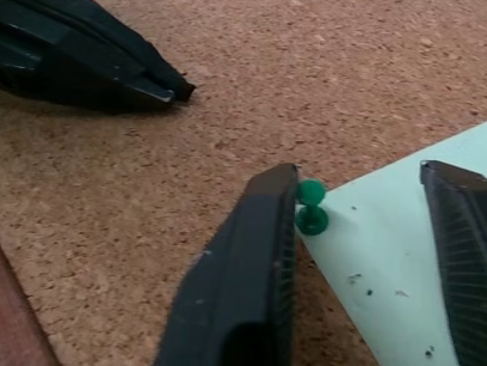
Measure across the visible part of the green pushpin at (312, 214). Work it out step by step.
Physical span ≈ 1.3 cm
Edges: (312, 180), (312, 235)
Span in pixels = 235 - 180 = 55 px
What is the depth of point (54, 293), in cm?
9.7
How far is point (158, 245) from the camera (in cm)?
10.4
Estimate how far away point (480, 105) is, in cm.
13.2
